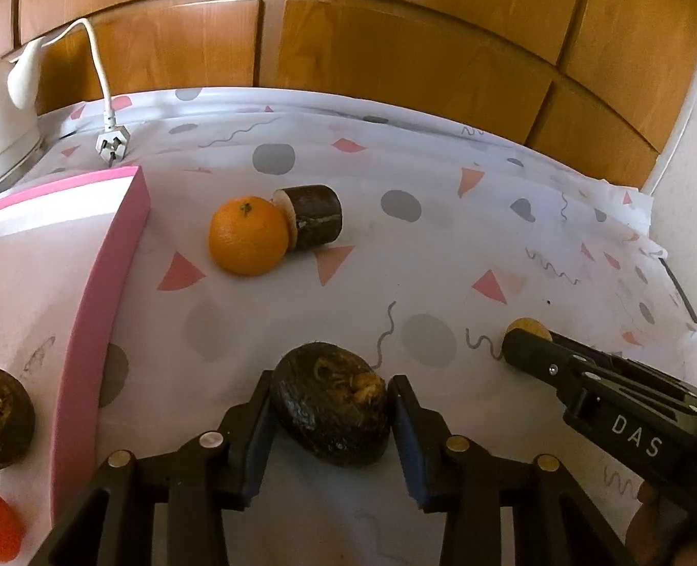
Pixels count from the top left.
Which is further into the scene, the yellow fruit seen at (531, 326) or the dark brown wrinkled fruit seen at (334, 410)?
the yellow fruit
Distance from the pink-rimmed tray seen at (95, 295) to the dark brown wrinkled fruit seen at (334, 410)?
about 100 mm
nearer the camera? the surface at (460, 455) or the surface at (106, 358)
the surface at (460, 455)
How far into the scene is the pink-rimmed tray seen at (95, 295), counting from the camera?
about 93 mm
depth from camera for the surface at (74, 188)
about 137 mm
